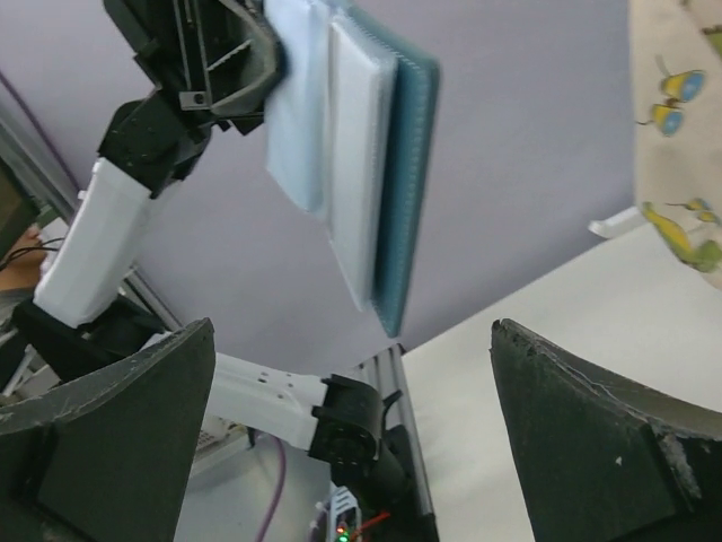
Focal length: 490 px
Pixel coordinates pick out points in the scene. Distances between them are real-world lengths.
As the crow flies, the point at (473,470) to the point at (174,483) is 18.5 inches.
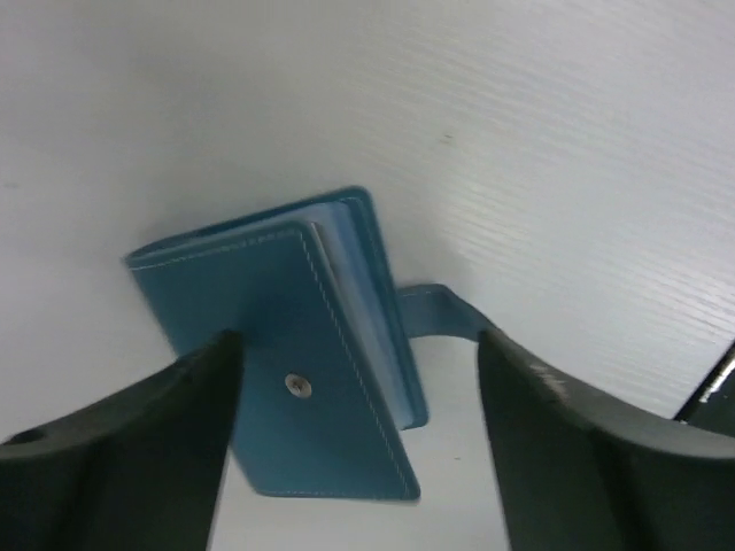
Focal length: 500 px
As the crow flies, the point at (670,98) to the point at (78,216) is 7.6 inches.
